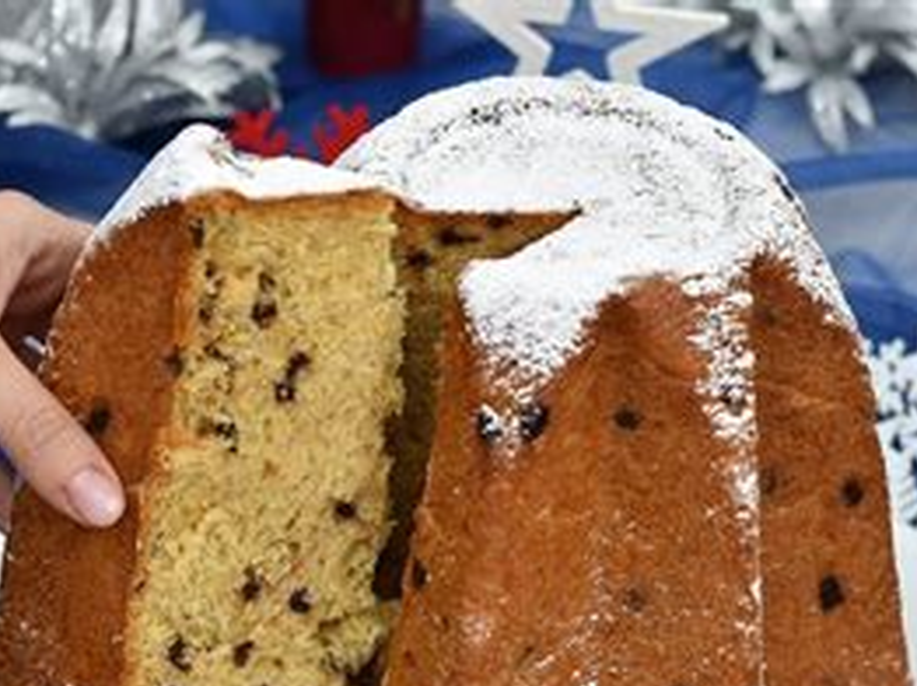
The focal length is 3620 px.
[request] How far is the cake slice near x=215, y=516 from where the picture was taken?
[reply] Estimated at 87.9 cm.
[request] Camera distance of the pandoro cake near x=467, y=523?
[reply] Approximately 83.8 cm.
